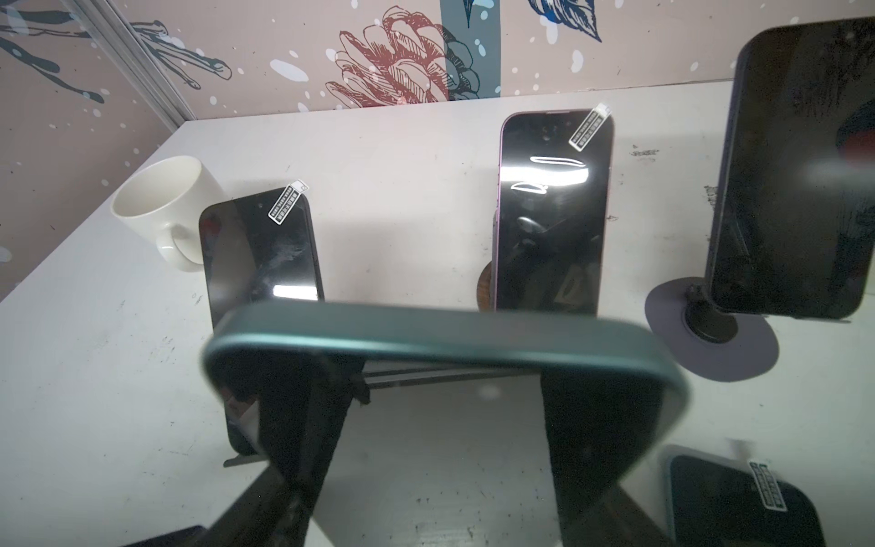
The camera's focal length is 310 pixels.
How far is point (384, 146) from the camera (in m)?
0.45
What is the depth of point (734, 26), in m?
0.41
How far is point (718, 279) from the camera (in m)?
0.18
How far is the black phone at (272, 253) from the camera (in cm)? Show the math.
Physical size ≈ 7.4 cm
Edge pixels: (203, 265), (315, 246)
Size in the image = √((315 - 203)² + (265 - 246)²) = 114 px
Distance = focal length × physical size / size in the image = 310 × 7.4 / 114 = 20.1 cm
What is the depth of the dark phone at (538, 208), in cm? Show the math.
Physical size ≈ 7.0 cm
Edge pixels: (497, 205), (605, 214)
Size in the image = √((605 - 497)² + (214 - 205)²) = 108 px
Distance = focal length × physical size / size in the image = 310 × 7.0 / 108 = 20.1 cm
